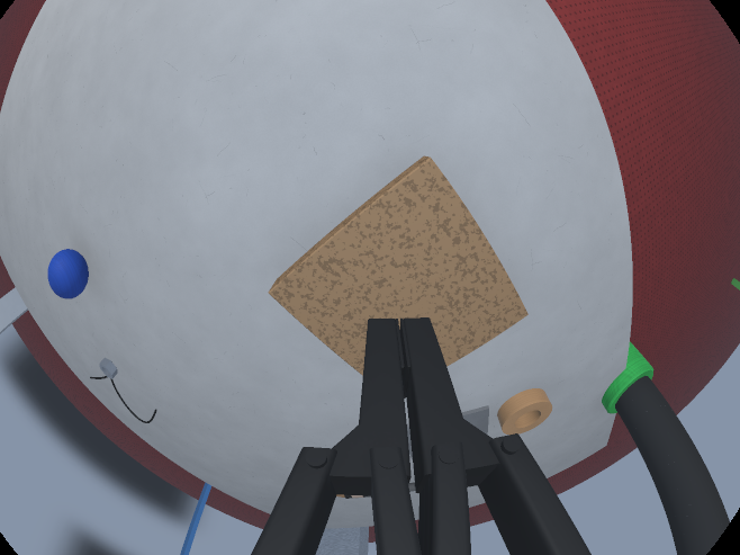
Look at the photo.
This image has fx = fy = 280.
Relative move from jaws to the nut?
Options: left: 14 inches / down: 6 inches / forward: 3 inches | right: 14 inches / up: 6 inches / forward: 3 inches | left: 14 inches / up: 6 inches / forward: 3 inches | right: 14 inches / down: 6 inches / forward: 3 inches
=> left: 14 inches / down: 6 inches / forward: 3 inches
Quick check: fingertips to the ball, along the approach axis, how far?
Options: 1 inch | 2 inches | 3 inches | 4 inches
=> 2 inches
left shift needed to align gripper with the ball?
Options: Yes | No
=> Yes
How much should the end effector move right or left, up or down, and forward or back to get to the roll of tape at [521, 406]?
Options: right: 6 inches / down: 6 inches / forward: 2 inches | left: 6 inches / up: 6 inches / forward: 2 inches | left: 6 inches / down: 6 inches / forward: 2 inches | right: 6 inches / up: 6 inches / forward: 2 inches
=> right: 6 inches / down: 6 inches / forward: 2 inches
